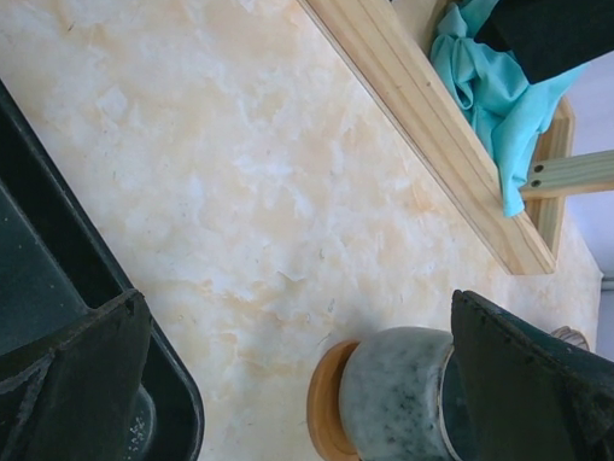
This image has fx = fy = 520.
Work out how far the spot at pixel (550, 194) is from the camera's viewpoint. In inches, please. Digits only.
24.0
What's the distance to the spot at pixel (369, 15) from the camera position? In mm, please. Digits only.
371
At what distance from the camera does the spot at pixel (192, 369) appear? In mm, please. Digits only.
287
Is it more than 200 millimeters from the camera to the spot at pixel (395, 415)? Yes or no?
yes
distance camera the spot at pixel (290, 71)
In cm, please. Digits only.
36.9
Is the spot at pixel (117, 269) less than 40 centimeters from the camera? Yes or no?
yes
